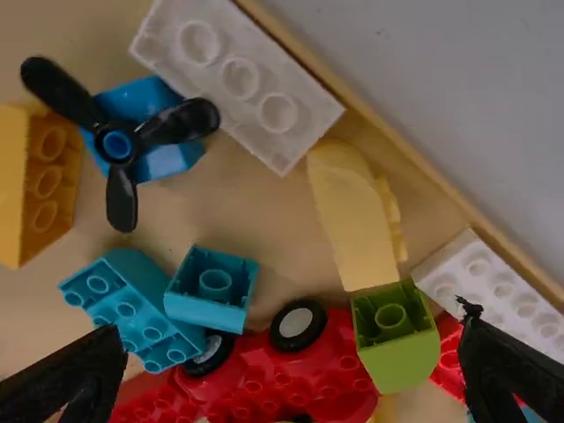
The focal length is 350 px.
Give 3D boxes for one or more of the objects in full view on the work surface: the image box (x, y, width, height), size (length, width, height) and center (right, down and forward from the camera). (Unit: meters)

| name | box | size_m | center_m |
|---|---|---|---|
| blue block with propeller | [20, 56, 200, 177] | [0.058, 0.051, 0.029] | [-0.043, -0.028, 0.121] |
| yellow toy piece | [307, 138, 100, 154] | [0.050, 0.024, 0.033] | [0.027, -0.003, 0.125] |

